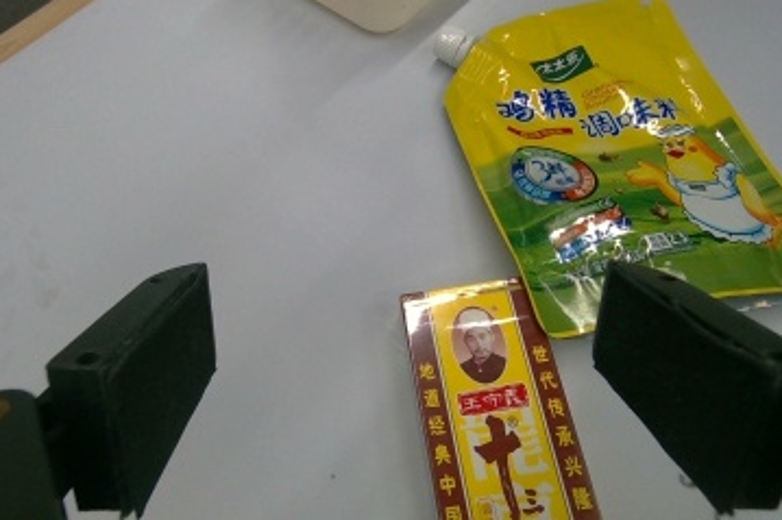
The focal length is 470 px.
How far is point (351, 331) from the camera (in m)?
0.228
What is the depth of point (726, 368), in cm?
6.6
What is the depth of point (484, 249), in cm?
24.0
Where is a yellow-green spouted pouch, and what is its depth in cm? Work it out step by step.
Location: (619, 151)
Endpoints: (480, 190), (752, 139)
Size in the image = √((752 − 480)² + (190 − 139)²) = 277 px
Physical size ≈ 14.7 cm
Depth = focal length × physical size / size in the image = 470 × 14.7 / 277 = 24.9 cm
